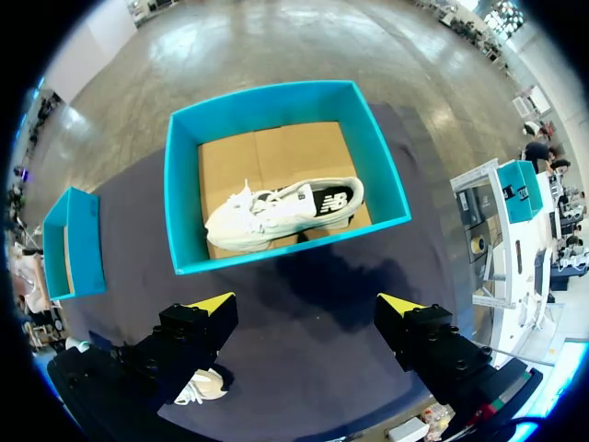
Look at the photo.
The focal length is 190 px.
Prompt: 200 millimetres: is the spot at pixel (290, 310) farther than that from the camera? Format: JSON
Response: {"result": true}

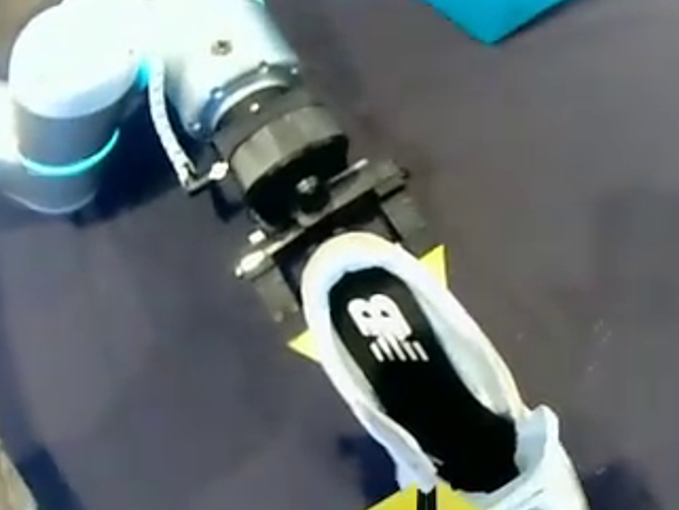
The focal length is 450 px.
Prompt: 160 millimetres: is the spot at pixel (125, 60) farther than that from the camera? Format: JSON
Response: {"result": true}

